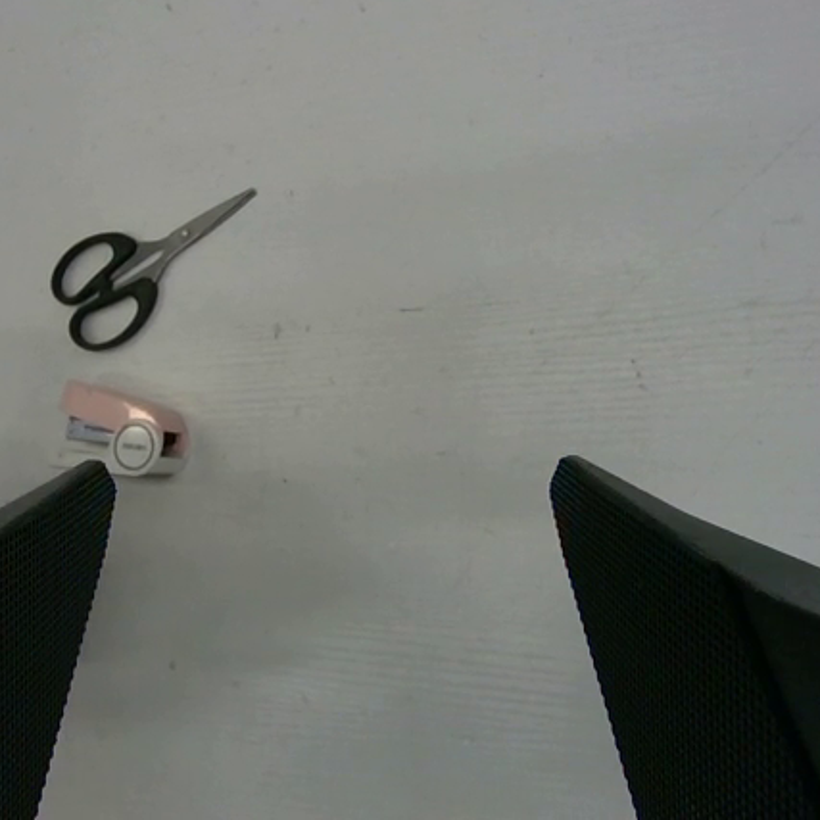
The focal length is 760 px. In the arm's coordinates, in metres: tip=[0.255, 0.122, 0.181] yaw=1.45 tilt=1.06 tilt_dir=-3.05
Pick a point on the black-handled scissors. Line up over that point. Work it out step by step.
Black-handled scissors: pixel (137, 264)
Spot straight below the gripper: (483, 471)
Gap right in the picture ≈ -0.167 m
Gap up in the picture ≈ 0.103 m
Picture right, in the arm's axes = (cos(yaw), sin(yaw)) = (cos(1.45), sin(1.45)) = (0.121, 0.993)
Picture up, in the arm's axes = (-sin(yaw), cos(yaw)) = (-0.993, 0.121)
Move = gap right × picture right + gap up × picture up = -0.167 × (0.121, 0.993) + 0.103 × (-0.993, 0.121) = (-0.122, -0.153) m
Goal = tip + move = (0.255, 0.122) + (-0.122, -0.153) = (0.133, -0.031) m
Length of the move = √((-0.122)² + (-0.153)²) = 0.196 m
Lined up before moving (within 0.02 m)? 0.196 ≥ 0.02, so no
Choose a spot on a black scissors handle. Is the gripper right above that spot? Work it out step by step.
Black scissors handle: pixel (98, 292)
Spot straight below the gripper: (483, 471)
Gap right in the picture ≈ -0.188 m
Gap up in the picture ≈ 0.090 m
Picture right, in the arm's axes = (cos(yaw), sin(yaw)) = (cos(1.45), sin(1.45)) = (0.121, 0.993)
Picture up, in the arm's axes = (-sin(yaw), cos(yaw)) = (-0.993, 0.121)
Move = gap right × picture right + gap up × picture up = -0.188 × (0.121, 0.993) + 0.090 × (-0.993, 0.121) = (-0.112, -0.176) m
Goal = tip + move = (0.255, 0.122) + (-0.112, -0.176) = (0.143, -0.054) m
Length of the move = √((-0.112)² + (-0.176)²) = 0.209 m
Lined up (within 0.02 m)? 0.209 ≥ 0.02, so no
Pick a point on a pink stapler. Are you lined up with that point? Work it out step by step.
Pink stapler: pixel (133, 434)
Spot straight below the gripper: (483, 471)
Gap right in the picture ≈ -0.149 m
Gap up in the picture ≈ 0.016 m
Picture right, in the arm's axes = (cos(yaw), sin(yaw)) = (cos(1.45), sin(1.45)) = (0.121, 0.993)
Picture up, in the arm's axes = (-sin(yaw), cos(yaw)) = (-0.993, 0.121)
Move = gap right × picture right + gap up × picture up = -0.149 × (0.121, 0.993) + 0.016 × (-0.993, 0.121) = (-0.034, -0.146) m
Goal = tip + move = (0.255, 0.122) + (-0.034, -0.146) = (0.221, -0.024) m
Length of the move = √((-0.034)² + (-0.146)²) = 0.150 m
Lined up (within 0.02 m)? 0.150 ≥ 0.02, so no
